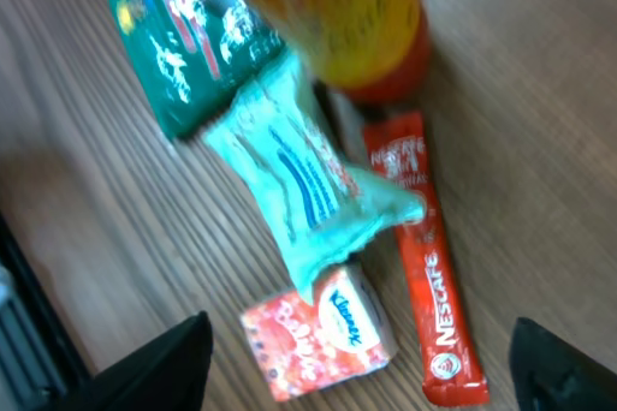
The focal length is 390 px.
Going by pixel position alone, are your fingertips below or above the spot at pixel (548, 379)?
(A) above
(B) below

A

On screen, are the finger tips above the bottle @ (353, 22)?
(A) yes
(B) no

B

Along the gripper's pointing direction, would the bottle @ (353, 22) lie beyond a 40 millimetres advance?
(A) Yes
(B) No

A

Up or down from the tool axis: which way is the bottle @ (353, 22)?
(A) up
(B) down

A

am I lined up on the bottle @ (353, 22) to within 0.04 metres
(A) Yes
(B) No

B

